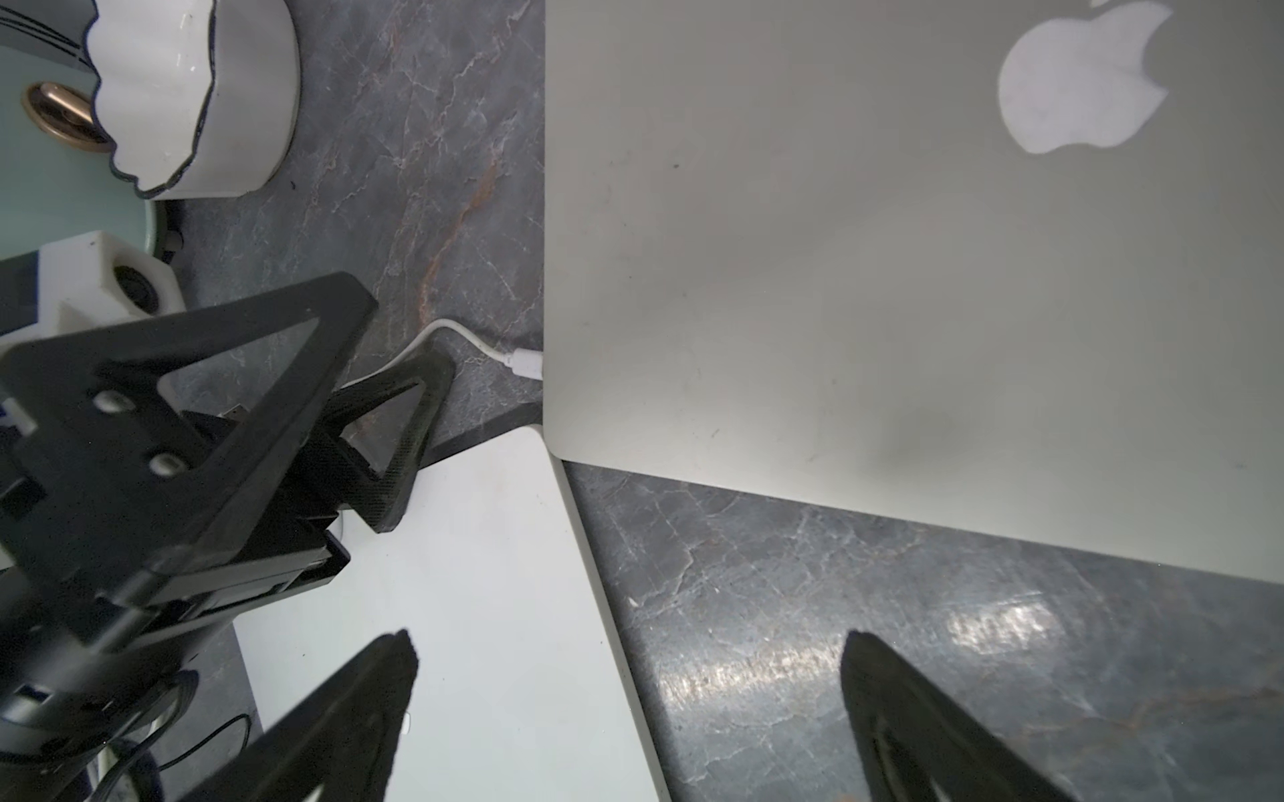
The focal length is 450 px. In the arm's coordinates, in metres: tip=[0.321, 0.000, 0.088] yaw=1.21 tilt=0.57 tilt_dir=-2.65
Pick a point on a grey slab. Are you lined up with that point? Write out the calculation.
Grey slab: at (1117, 661)
Going straight down, the gripper lands at: (727, 525)
Error right in the image ~ 0.107 m
Error up in the image ~ -0.018 m
Image right, in the arm's axes = (cos(yaw), sin(yaw)) = (cos(1.21), sin(1.21)) = (0.353, 0.936)
Image up, in the arm's axes = (-sin(yaw), cos(yaw)) = (-0.936, 0.353)
Move = error right * image right + error up * image up = 0.107 * (0.353, 0.936) + (-0.018) * (-0.936, 0.353) = (0.055, 0.094) m
Goal = tip + move = (0.321, 0.000) + (0.055, 0.094) = (0.376, 0.094) m
Distance to move = sqrt(0.055**2 + 0.094**2) = 0.109 m
Lined up (within 0.02 m)? 0.109 >= 0.02, so no
